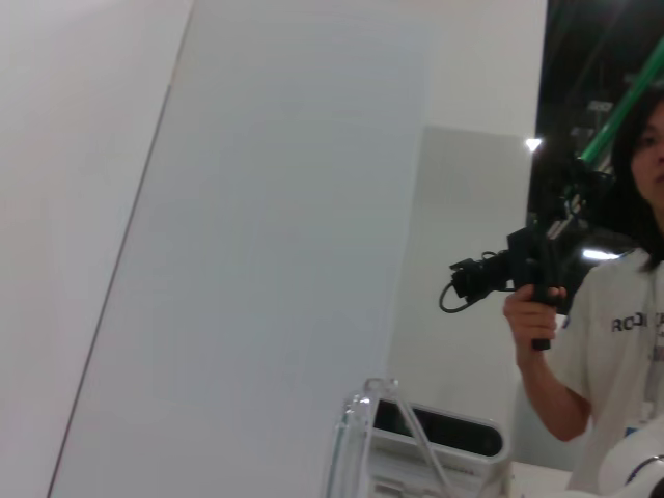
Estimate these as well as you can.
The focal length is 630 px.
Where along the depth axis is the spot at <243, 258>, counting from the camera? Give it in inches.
34.6 in
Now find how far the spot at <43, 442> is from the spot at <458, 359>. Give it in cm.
128.1 cm
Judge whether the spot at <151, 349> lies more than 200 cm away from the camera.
No
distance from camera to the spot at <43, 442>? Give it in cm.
75.7 cm
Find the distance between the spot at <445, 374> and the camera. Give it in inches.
71.2 in
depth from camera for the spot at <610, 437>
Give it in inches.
39.4 in
